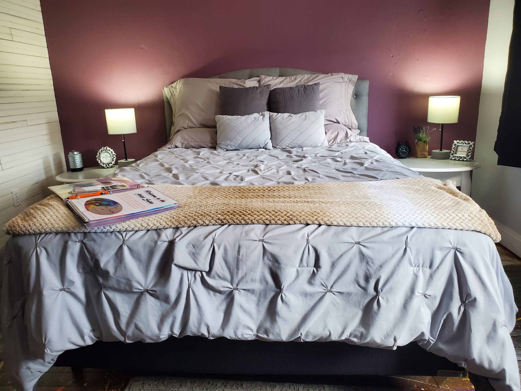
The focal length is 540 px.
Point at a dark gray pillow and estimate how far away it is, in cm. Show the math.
Location: (244, 100)
Edges: (221, 102), (267, 97)
Apparent size = √((267 - 221)² + (102 - 97)²) = 46 px
Actual size ≈ 32.3 cm
Distance = focal length × actual size / apparent size = 540 × 32.3 / 46 = 379.2 cm
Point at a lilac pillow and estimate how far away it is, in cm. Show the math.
Location: (194, 138)
Edges: (163, 147), (217, 136)
Apparent size = √((217 - 163)² + (147 - 136)²) = 55 px
Actual size ≈ 38.0 cm
Distance = focal length × actual size / apparent size = 540 × 38.0 / 55 = 373.1 cm
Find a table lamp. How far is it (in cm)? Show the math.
Location: (442, 117)
Edges: (439, 158), (445, 96)
Apparent size = √((445 - 439)² + (158 - 96)²) = 62 px
Actual size ≈ 45.0 cm
Distance = focal length × actual size / apparent size = 540 × 45.0 / 62 = 391.9 cm
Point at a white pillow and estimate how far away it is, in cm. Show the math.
Location: (327, 92)
Edges: (261, 75), (356, 118)
Apparent size = √((356 - 261)² + (118 - 75)²) = 104 px
Actual size ≈ 74.9 cm
Distance = focal length × actual size / apparent size = 540 × 74.9 / 104 = 388.9 cm
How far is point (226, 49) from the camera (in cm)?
410.6
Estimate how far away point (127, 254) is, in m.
2.201
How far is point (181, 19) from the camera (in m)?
4.059
